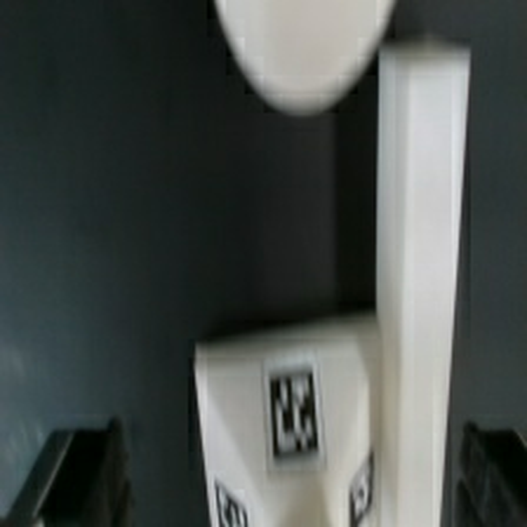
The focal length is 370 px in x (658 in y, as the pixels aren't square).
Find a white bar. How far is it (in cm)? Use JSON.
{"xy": [424, 85], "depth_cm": 12.2}
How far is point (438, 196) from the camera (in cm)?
13.0
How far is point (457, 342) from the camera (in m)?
0.183
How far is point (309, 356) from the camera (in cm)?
16.4
